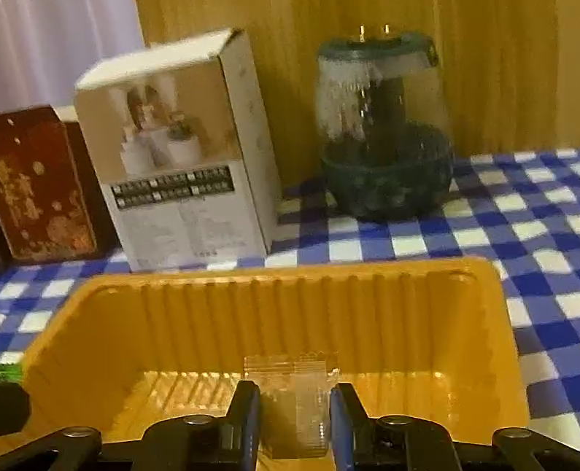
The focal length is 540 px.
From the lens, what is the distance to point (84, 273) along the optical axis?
1.666 ft

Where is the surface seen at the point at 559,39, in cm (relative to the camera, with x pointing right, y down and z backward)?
(29.8, -22.2, -52.6)

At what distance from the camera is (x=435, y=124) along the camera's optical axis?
457mm

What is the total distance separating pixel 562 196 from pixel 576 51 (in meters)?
0.19

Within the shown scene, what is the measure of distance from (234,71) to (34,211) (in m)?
0.24

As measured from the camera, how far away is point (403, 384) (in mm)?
314

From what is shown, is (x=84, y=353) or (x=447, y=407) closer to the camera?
(x=447, y=407)

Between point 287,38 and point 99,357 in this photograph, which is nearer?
point 99,357

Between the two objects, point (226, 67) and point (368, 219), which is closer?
point (226, 67)

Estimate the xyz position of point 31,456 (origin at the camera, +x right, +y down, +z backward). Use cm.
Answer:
(-4.3, 3.6, -7.7)

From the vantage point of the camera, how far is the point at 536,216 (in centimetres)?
46.4

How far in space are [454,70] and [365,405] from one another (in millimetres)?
391

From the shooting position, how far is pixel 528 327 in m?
0.34

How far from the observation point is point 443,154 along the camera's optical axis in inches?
18.59

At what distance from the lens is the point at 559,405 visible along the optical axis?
10.77 inches

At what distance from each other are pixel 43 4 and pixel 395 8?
1152 millimetres

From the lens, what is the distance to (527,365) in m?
0.31

